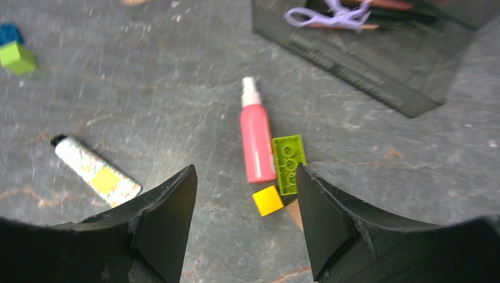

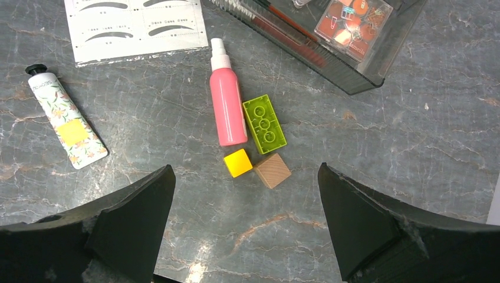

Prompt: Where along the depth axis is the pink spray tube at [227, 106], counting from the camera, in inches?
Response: 11.2 inches

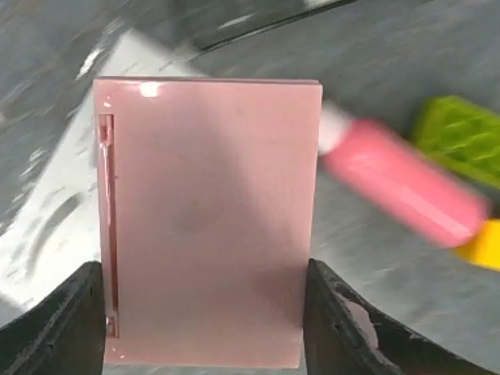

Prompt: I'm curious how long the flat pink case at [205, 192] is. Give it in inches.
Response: 2.8 inches

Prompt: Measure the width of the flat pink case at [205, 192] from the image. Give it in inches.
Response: 2.0 inches

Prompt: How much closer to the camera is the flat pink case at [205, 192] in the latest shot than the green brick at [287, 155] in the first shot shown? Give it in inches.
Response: 6.1 inches

